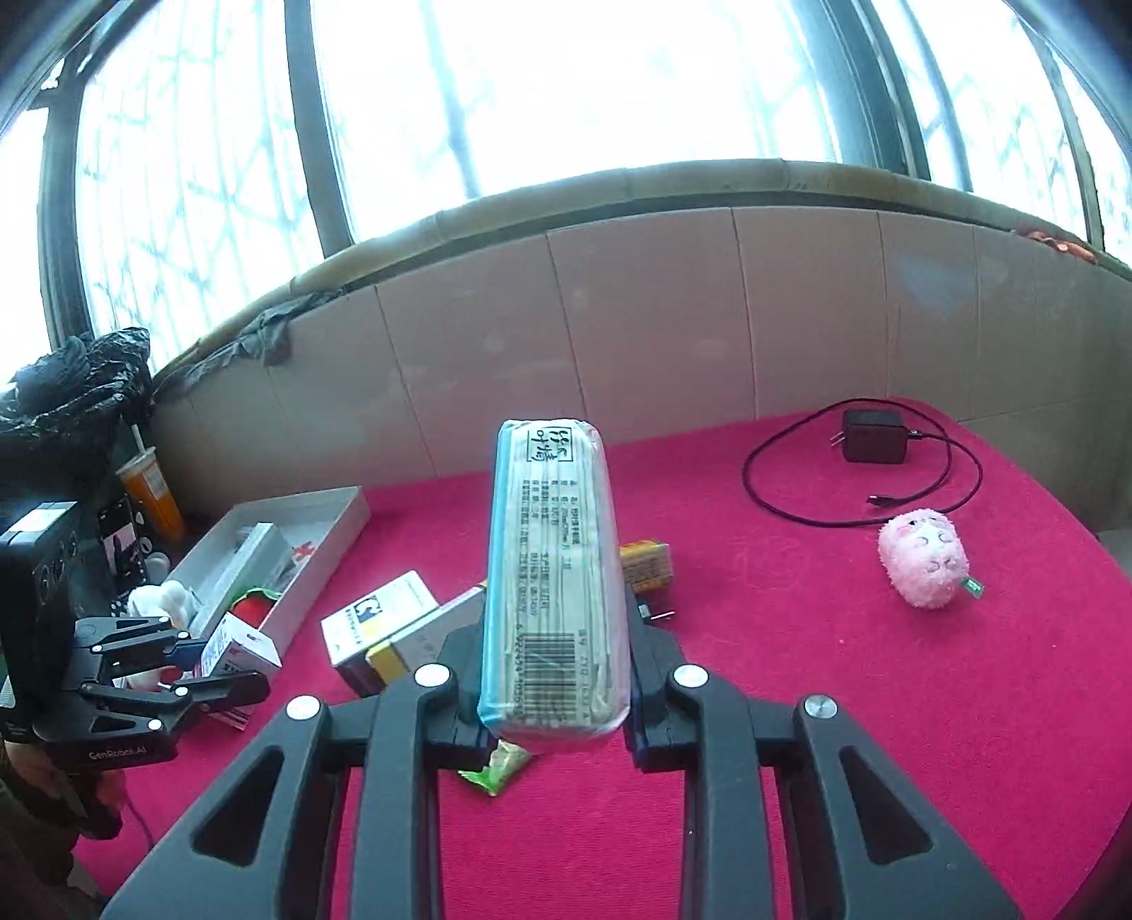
What's the tissue pack's width in centimeters? A rough figure will do.
3 cm.
How far is the tissue pack from where the picture was taken in centimeters? A rough figure will do.
8 cm.
